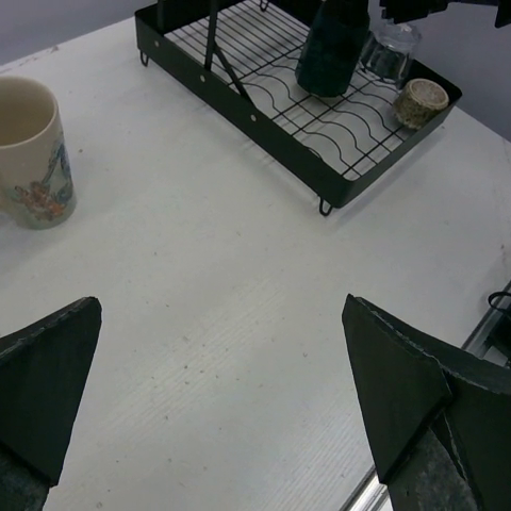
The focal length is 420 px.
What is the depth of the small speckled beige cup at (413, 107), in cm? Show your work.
Real size ≈ 7.3 cm
Edges: (400, 121), (437, 84)
Size in the image = √((437 - 400)² + (121 - 84)²) = 52 px
Distance from the camera = focal length × real size / size in the image = 420 × 7.3 / 52 = 59.0 cm
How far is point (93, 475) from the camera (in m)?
0.351
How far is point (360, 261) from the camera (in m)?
0.499
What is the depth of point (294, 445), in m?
0.384
